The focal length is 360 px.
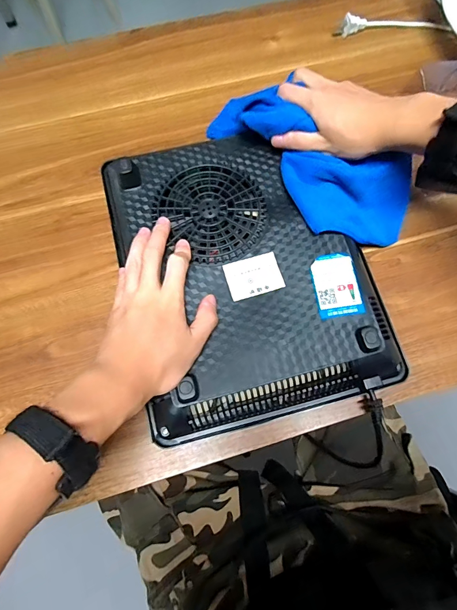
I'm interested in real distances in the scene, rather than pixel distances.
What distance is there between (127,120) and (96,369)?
357 millimetres

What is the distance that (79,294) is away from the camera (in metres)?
0.41

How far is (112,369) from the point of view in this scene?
0.30 metres

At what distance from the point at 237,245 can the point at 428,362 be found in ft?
0.81

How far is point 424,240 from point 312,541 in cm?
41.1

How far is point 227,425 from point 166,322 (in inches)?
5.15

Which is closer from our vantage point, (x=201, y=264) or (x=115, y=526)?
(x=201, y=264)

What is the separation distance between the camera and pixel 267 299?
357 mm

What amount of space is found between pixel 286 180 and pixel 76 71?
36.0 centimetres

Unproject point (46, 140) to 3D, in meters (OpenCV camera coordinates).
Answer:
(-0.241, -0.218, 0.483)

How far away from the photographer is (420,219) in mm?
442

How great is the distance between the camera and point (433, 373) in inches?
15.14

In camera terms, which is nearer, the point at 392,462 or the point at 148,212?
the point at 148,212

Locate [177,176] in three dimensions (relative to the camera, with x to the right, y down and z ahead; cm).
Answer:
(-5.6, -14.4, 40.0)

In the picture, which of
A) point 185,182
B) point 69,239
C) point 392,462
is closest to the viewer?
point 185,182

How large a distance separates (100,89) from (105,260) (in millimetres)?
265

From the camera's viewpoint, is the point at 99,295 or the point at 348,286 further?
the point at 99,295

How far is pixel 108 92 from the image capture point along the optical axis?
1.668 ft

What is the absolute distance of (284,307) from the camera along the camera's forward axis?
13.93 inches

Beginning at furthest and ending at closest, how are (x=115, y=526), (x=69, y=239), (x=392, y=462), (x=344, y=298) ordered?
(x=115, y=526), (x=392, y=462), (x=69, y=239), (x=344, y=298)

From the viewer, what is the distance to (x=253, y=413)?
0.38m

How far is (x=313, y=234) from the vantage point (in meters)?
0.38

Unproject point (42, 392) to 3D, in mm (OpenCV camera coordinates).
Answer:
(-195, 92, 383)
